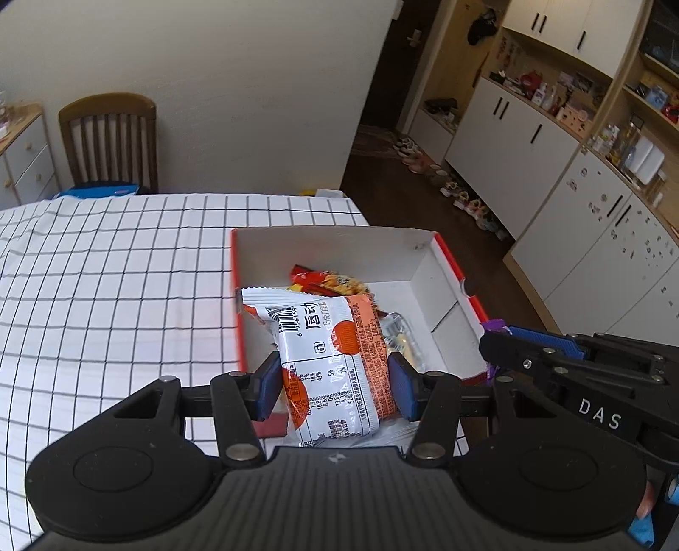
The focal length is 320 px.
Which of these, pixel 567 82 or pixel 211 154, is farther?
pixel 567 82

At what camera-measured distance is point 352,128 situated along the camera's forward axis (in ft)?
3.94

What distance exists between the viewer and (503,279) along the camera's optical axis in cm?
183.2

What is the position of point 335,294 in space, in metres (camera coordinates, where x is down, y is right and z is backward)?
(0.013, -0.001, -0.354)

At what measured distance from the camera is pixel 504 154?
179.0 centimetres

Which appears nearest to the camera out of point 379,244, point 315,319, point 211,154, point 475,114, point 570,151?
point 315,319

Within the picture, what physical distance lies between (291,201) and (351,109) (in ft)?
2.59

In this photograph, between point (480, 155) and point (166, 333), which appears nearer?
point (166, 333)

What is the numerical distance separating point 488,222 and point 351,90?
1.50 metres

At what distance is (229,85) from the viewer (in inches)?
36.19

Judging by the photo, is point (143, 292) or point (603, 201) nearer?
point (143, 292)

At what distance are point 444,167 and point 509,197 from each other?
763 millimetres

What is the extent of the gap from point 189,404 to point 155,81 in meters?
1.18

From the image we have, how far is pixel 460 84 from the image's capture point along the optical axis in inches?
93.23

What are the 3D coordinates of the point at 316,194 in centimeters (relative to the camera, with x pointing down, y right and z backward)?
(-38.7, -8.4, -135.2)

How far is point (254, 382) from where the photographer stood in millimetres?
108

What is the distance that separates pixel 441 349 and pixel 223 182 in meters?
1.14

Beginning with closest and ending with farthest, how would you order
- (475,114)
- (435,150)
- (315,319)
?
(315,319) → (475,114) → (435,150)

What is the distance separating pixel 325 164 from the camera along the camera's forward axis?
4.295 ft

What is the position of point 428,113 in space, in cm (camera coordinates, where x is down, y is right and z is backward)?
(-153.7, 84.2, -250.8)

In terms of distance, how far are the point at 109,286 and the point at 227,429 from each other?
0.42 meters

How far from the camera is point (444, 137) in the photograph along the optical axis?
235.6cm

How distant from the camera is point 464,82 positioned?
232.1 cm
